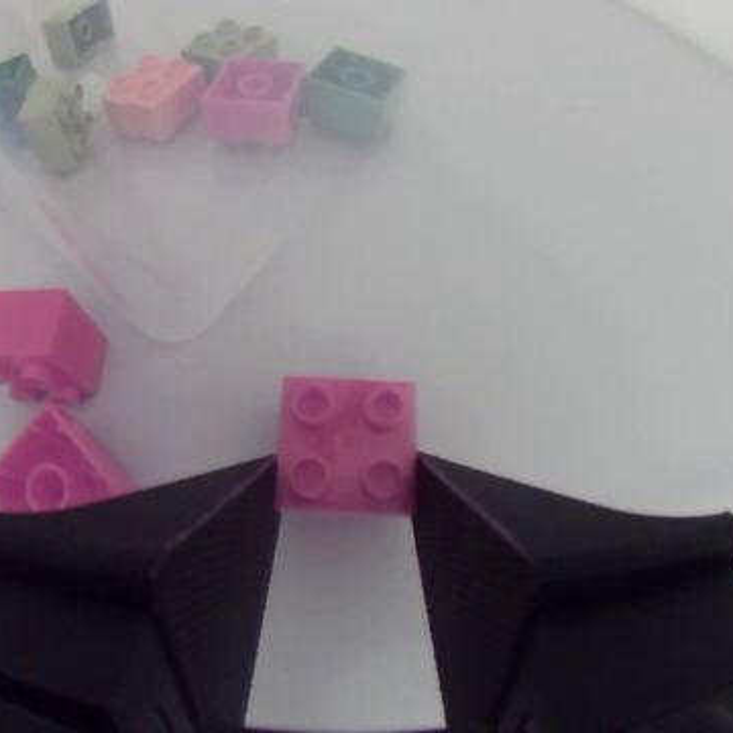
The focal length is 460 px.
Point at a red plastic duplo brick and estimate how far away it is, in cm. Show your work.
Pixel: (347, 432)
Opposite edges: (277, 443), (416, 448)
Size in pixels = sqrt((416 - 277)^2 + (448 - 443)^2) = 139 px
Physical size ≈ 3.0 cm
Distance = focal length * physical size / size in pixels = 460 * 3.0 / 139 = 9.9 cm
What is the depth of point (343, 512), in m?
0.095
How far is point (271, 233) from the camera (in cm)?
14.9
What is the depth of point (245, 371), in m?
0.129
